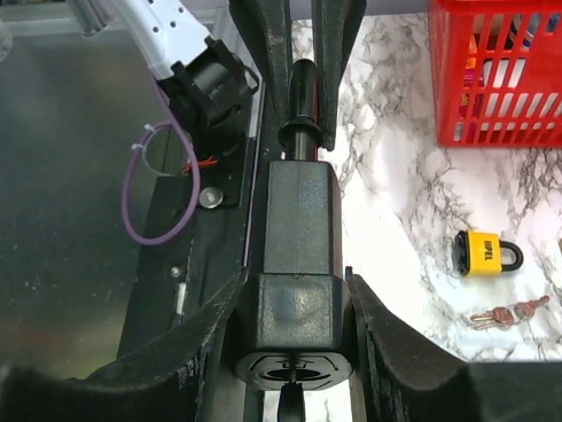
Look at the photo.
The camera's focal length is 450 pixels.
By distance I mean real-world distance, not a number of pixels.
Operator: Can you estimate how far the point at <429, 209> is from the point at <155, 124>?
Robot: Roughly 39 cm.
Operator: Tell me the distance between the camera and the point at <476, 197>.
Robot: Its depth is about 51 cm.
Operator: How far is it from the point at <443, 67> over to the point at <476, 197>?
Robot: Just about 16 cm.
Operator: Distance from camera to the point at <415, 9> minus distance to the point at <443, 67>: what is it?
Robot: by 27 cm
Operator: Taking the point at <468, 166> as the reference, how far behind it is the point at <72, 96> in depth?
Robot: Just about 17 cm.
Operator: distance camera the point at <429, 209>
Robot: That's 51 cm.
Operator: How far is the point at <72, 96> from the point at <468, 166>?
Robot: Around 58 cm.
